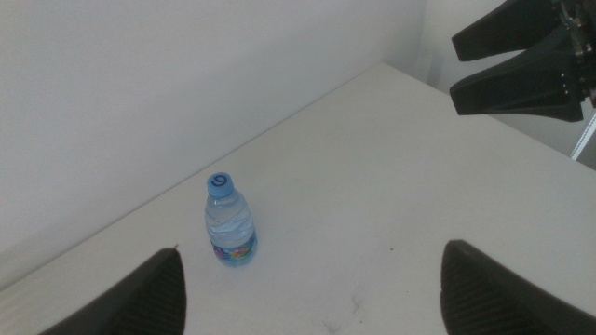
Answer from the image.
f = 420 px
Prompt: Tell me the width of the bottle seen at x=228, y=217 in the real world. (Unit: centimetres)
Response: 6.2cm

